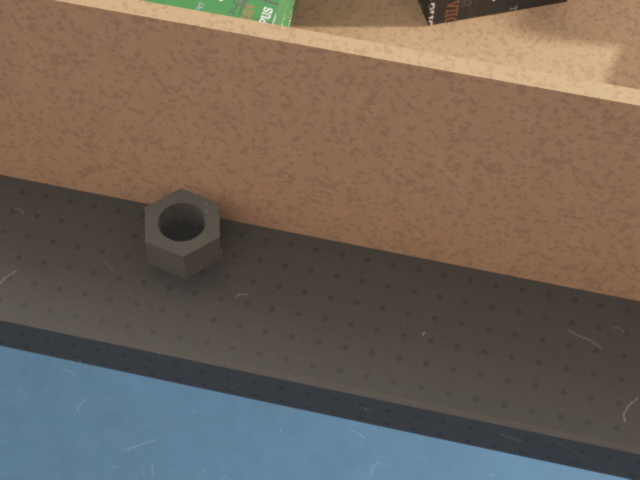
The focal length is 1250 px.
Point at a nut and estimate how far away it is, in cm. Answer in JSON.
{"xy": [178, 215], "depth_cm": 55.6}
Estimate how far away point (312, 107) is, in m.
0.490
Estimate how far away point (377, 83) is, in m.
0.471
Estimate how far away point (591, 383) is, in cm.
52.0
